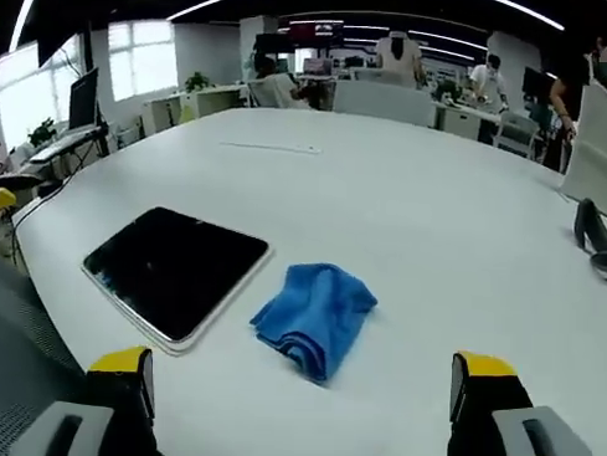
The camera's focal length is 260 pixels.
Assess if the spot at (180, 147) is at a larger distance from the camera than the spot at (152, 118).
No

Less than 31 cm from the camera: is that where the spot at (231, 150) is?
No

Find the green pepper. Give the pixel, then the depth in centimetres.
Not in the image

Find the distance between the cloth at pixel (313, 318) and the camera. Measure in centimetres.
19.0

